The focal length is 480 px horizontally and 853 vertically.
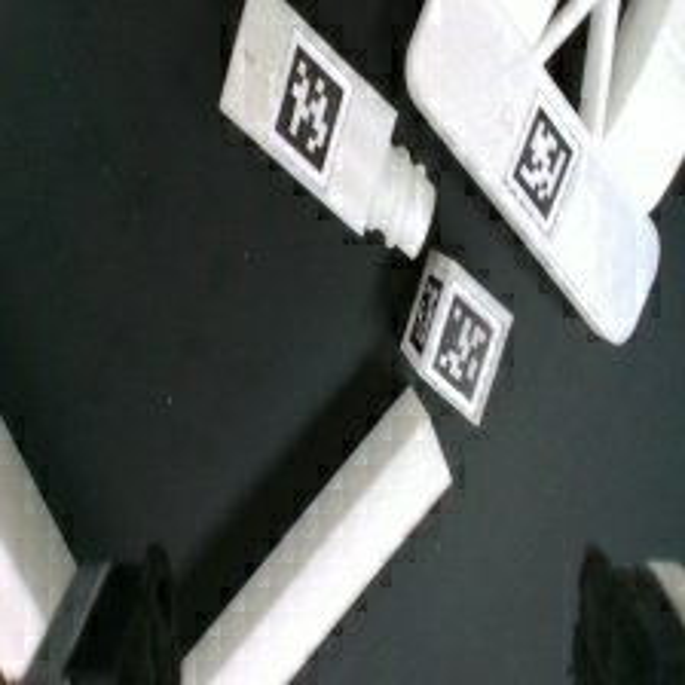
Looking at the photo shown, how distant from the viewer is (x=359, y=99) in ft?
0.607

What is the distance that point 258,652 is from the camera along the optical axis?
0.677 ft

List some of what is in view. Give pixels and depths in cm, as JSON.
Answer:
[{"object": "pegged tagged bar", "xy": [322, 117], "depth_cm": 18.4}, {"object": "small tagged block", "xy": [466, 331], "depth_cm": 20.1}, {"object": "tagged slab", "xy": [551, 139], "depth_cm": 20.6}, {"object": "plain white bar", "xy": [337, 536], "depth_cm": 20.4}]

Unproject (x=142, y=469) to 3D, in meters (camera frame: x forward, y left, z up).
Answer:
(0.218, 0.092, -0.034)

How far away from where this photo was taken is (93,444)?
0.702ft

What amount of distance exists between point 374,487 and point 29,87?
0.551 feet

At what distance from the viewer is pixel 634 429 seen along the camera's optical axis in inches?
9.93

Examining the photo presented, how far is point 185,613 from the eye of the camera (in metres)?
0.228

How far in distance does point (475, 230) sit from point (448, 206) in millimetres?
15

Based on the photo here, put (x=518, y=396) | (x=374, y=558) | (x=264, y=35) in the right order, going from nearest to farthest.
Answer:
(x=264, y=35) → (x=374, y=558) → (x=518, y=396)

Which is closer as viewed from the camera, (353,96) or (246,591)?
(353,96)

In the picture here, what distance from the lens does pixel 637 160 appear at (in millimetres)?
212

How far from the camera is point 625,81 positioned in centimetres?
21.0

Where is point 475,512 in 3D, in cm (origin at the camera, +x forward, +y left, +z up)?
(24.5, -6.5, -5.0)

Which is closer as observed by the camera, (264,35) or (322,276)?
(264,35)

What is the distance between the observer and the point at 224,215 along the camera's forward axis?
0.211 metres

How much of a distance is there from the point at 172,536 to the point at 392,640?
112mm

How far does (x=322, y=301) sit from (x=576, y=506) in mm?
146
